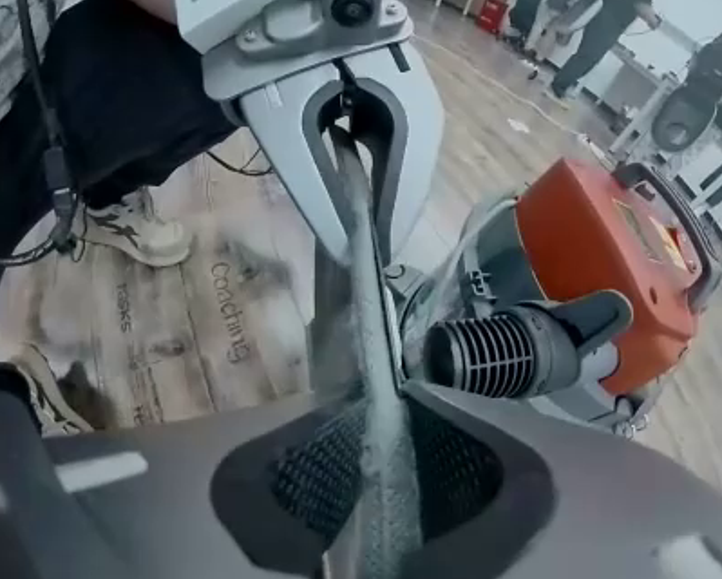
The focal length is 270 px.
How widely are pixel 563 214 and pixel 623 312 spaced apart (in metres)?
0.10

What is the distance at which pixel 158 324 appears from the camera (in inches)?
17.97

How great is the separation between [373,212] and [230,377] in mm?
428

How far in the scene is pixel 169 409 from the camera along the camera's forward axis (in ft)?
1.33

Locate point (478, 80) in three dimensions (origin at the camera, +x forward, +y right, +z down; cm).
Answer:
(132.4, 72.5, -132.2)

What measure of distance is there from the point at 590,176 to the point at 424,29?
2.62 meters

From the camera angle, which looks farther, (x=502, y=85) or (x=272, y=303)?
(x=502, y=85)

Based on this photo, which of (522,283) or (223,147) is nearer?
(522,283)

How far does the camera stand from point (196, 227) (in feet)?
1.79

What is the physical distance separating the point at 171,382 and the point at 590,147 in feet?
7.77

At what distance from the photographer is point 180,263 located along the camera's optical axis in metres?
0.51

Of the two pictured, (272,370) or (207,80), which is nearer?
(207,80)

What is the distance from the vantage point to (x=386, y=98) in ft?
0.39

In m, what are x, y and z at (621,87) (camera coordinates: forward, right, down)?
(1.803, 3.044, -2.313)

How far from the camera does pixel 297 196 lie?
0.13 m

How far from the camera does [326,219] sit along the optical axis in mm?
129

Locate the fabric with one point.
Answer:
[371, 411]

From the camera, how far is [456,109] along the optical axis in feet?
3.42
